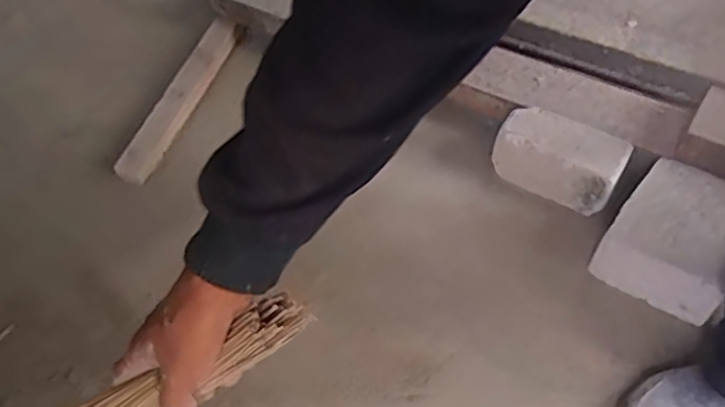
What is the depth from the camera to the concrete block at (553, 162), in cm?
103.1
